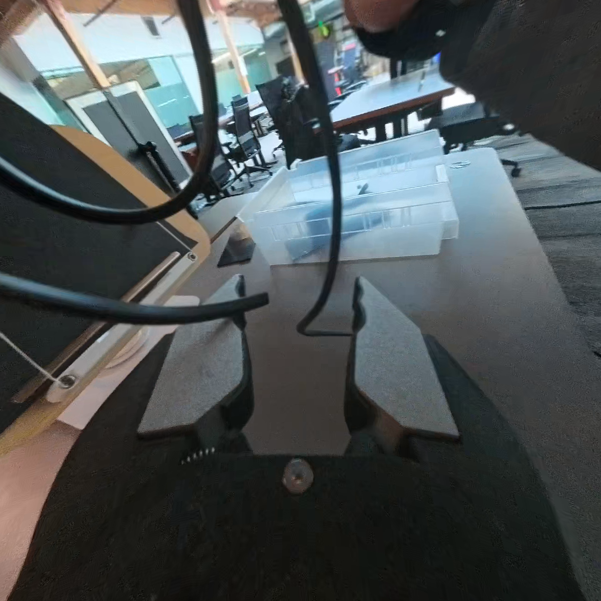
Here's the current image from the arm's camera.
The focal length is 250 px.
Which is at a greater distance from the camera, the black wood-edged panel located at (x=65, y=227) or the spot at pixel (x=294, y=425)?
the black wood-edged panel located at (x=65, y=227)
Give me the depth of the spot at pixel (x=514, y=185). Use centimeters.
177.6 cm
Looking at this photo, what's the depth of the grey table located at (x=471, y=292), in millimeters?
278 mm
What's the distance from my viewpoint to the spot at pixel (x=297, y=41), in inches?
3.0 in
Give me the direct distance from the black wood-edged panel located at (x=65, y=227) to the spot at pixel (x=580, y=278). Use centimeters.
169.7 cm
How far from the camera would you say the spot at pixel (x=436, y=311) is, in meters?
0.274 m
